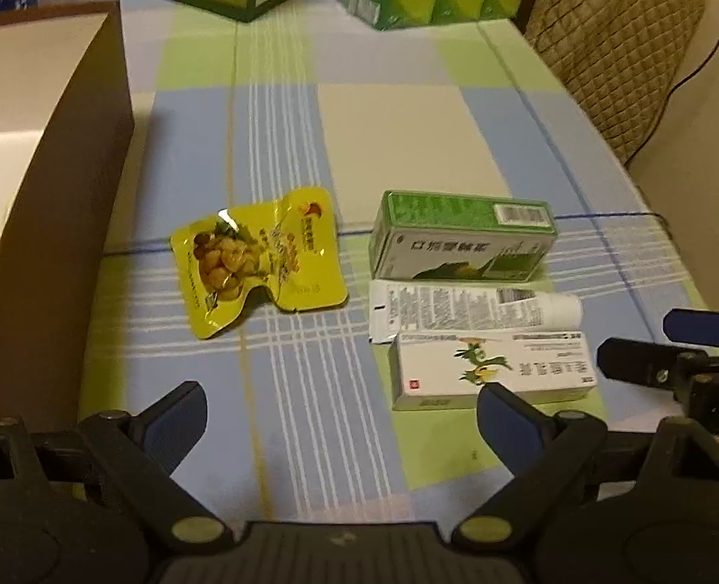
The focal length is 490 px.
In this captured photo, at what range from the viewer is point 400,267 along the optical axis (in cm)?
31.0

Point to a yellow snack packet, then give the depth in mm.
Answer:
(260, 261), 289 mm

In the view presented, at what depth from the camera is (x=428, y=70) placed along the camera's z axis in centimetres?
46.6

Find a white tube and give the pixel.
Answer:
(475, 309)

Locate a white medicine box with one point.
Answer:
[491,370]

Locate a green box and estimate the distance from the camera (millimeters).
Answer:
[462, 235], 288 millimeters

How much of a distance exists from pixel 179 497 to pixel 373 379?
0.721 feet

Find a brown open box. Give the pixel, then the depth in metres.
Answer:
(46, 195), 0.192 metres

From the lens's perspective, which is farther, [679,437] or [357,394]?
[357,394]

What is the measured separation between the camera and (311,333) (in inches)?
11.50

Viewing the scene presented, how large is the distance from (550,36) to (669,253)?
0.440 metres

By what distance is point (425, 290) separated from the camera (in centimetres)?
31.4

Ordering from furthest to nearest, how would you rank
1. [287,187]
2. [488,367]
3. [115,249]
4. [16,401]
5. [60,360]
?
[287,187] → [115,249] → [488,367] → [60,360] → [16,401]

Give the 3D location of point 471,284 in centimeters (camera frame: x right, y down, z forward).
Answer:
(7.6, -0.5, 33.0)

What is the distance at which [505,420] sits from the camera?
0.400 ft

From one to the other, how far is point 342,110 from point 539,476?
1.255 ft

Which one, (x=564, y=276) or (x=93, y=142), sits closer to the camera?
(x=93, y=142)

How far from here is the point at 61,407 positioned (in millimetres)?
211

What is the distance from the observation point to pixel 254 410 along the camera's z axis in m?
0.260

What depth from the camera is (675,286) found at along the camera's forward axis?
374mm

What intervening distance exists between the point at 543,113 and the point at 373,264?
0.946 ft

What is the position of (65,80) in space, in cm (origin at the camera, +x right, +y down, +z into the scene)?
(-22.1, -15.7, 29.8)
